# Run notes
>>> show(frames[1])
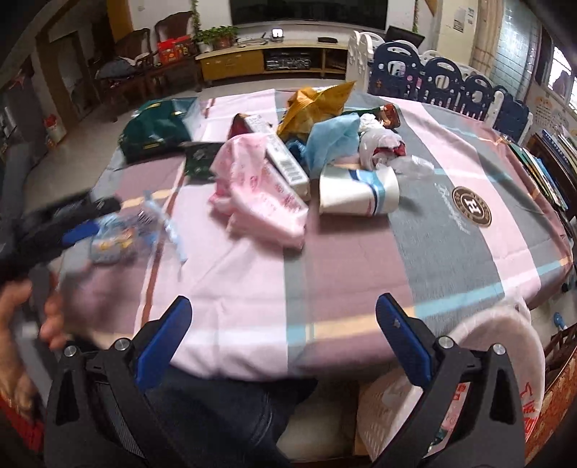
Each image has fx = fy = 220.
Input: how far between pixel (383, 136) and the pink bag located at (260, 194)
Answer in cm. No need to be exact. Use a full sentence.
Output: The estimated distance from the pink bag located at (260, 194) to pixel (383, 136) is 18 cm.
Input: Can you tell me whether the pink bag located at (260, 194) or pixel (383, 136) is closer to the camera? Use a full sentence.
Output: Of the pink bag located at (260, 194) and pixel (383, 136), nearest the camera position is the pink bag located at (260, 194).
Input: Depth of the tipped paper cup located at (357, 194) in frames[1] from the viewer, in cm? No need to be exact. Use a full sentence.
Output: The tipped paper cup located at (357, 194) in frames[1] has a depth from the camera of 21 cm.
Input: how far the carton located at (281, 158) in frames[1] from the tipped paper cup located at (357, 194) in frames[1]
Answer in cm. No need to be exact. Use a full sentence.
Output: The actual distance between the carton located at (281, 158) in frames[1] and the tipped paper cup located at (357, 194) in frames[1] is close to 9 cm.
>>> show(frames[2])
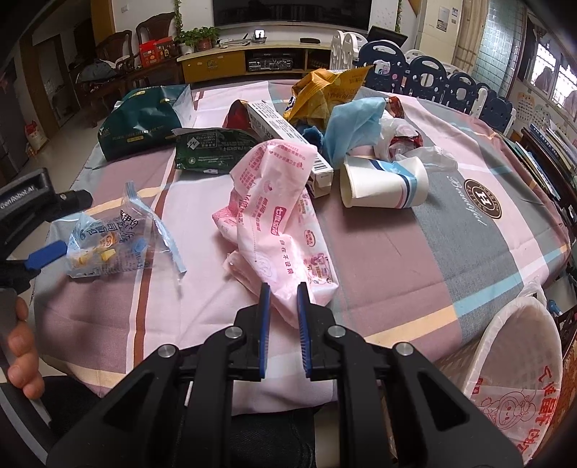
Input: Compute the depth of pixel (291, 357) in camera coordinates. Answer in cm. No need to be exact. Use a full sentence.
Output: Looking through the camera, pixel (291, 357) is about 13 cm away.
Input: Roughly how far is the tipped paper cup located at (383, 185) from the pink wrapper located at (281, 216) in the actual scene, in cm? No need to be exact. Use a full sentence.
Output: A string stretched from the tipped paper cup located at (383, 185) to the pink wrapper located at (281, 216) would measure 9 cm.
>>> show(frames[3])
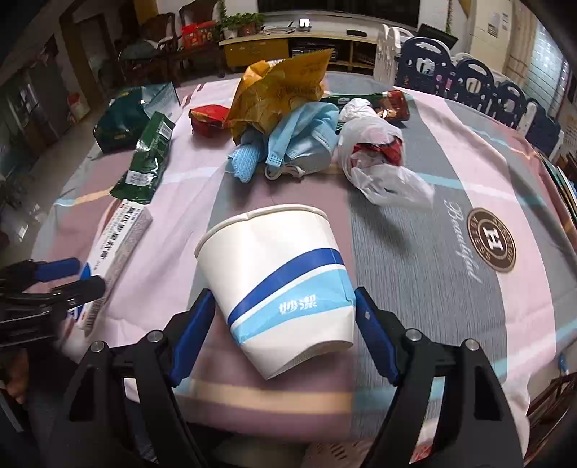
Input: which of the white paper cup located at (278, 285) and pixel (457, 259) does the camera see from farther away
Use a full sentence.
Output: Of the pair the white paper cup located at (278, 285) and pixel (457, 259), the one farther out is pixel (457, 259).
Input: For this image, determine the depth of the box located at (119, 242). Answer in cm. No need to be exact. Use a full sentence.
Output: Measured from the camera, the box located at (119, 242) is 16 cm away.
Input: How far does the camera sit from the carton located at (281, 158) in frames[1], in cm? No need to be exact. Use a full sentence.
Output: Along the camera's viewing axis, the carton located at (281, 158) in frames[1] is 23 cm out.
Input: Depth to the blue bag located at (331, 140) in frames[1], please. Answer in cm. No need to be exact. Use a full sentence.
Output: Along the camera's viewing axis, the blue bag located at (331, 140) in frames[1] is 21 cm out.
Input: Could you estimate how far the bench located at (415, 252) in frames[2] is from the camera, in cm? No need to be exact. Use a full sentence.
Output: The bench located at (415, 252) in frames[2] has a depth from the camera of 18 cm.
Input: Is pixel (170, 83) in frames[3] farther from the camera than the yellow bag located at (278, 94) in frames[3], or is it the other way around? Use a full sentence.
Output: Of pixel (170, 83) in frames[3] and the yellow bag located at (278, 94) in frames[3], the one with the larger depth is pixel (170, 83) in frames[3].
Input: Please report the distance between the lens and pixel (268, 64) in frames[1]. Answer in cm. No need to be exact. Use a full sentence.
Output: Pixel (268, 64) in frames[1] appears at a camera distance of 169 cm.
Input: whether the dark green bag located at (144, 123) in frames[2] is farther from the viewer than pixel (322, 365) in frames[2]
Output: Yes
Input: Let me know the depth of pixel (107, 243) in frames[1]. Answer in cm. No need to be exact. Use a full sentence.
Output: The distance between the lens and pixel (107, 243) in frames[1] is 21 cm.
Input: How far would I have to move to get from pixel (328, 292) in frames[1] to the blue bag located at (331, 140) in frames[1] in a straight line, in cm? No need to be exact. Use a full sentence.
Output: A string stretched from pixel (328, 292) in frames[1] to the blue bag located at (331, 140) in frames[1] would measure 15 cm.
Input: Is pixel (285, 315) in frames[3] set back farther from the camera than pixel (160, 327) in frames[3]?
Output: No
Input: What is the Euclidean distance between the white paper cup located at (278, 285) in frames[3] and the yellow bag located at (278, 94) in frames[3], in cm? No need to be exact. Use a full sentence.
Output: Between the white paper cup located at (278, 285) in frames[3] and the yellow bag located at (278, 94) in frames[3], the distance is 17 cm.
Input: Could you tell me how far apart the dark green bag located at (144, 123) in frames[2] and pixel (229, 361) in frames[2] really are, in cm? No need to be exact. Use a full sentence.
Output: The dark green bag located at (144, 123) in frames[2] and pixel (229, 361) in frames[2] are 33 cm apart.
